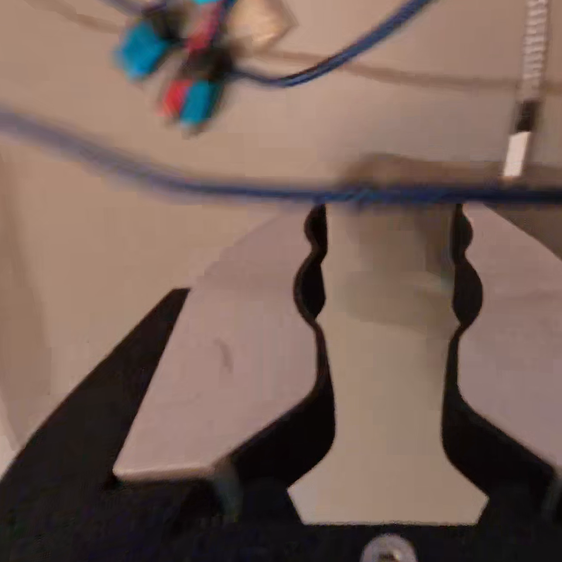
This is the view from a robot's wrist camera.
Can you tell if the surface at 89,297 is closer to the camera than the surface at 435,296? No
Which is nearest the camera out of the surface at 350,404 and the silver plug at 517,154? The silver plug at 517,154
Range to the surface at 32,210? A rough figure will do. About 0.20 m
I need to know: is the surface at 307,441 nearer the camera than the surface at 435,482 is? Yes
How far from the camera would you say the surface at 353,377 is? A rough figure will do. About 0.20 m
